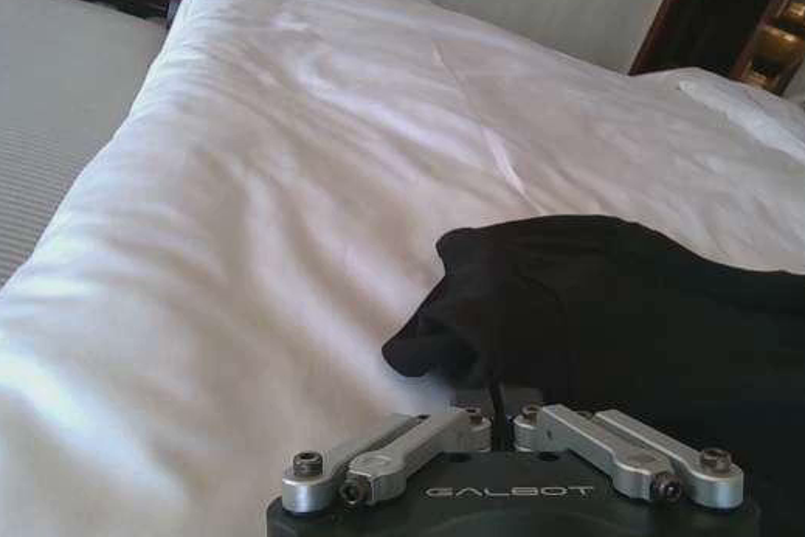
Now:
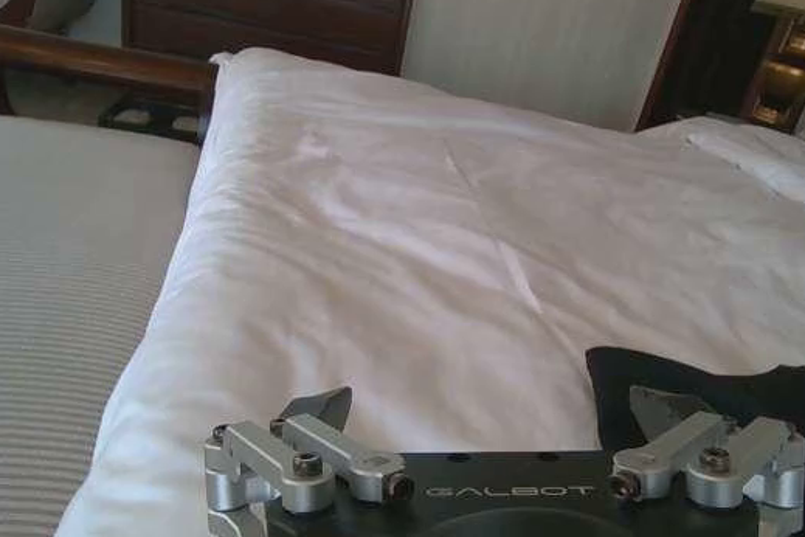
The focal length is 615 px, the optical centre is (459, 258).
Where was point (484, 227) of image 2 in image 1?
[469, 113]
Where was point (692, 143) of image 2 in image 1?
[682, 90]
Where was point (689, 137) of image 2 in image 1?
[680, 84]
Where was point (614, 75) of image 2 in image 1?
[608, 28]
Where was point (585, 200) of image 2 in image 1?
[574, 113]
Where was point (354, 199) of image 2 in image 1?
[332, 72]
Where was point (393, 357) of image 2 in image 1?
[362, 207]
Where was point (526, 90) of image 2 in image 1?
[517, 34]
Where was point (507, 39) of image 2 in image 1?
out of view
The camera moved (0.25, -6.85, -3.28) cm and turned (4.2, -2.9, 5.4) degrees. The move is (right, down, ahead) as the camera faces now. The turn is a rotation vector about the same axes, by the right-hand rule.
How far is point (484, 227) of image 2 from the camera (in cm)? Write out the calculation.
In image 1: (469, 113)
Lens distortion: small
With the camera's turn undone = (469, 113) rotated by (-4.2, 2.9, -5.4) degrees = (488, 158)
Shift in y = 158 - 227 = -69 px
Pixels from centre = 158 - 258 = -100 px
Depth = (focal length * move down - pixels from centre * move ahead) / shift = (615 * (-6.85) - (-100) * (-3.28)) / (-69) = (-4212.75 - 328) / (-69) = -4540.75 / (-69) = 65.8 cm
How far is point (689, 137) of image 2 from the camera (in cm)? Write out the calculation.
In image 1: (680, 84)
Lens distortion: small
With the camera's turn undone = (680, 84) rotated by (-4.2, 2.9, -5.4) degrees = (696, 108)
Shift in y = 108 - 137 = -29 px
Pixels from centre = 108 - 258 = -150 px
Depth = (focal length * move down - pixels from centre * move ahead) / shift = (615 * (-6.85) - (-150) * (-3.28)) / (-29) = (-4212.75 - 492) / (-29) = -4704.75 / (-29) = 162.2 cm
